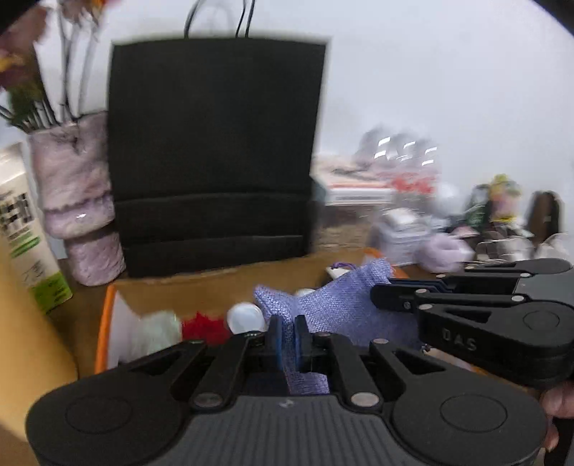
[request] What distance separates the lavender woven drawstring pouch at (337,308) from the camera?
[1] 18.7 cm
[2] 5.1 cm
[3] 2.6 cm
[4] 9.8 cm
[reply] 1
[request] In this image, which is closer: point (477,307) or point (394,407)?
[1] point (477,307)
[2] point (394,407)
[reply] 2
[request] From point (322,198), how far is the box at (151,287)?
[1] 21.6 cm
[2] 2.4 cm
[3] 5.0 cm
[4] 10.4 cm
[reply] 1
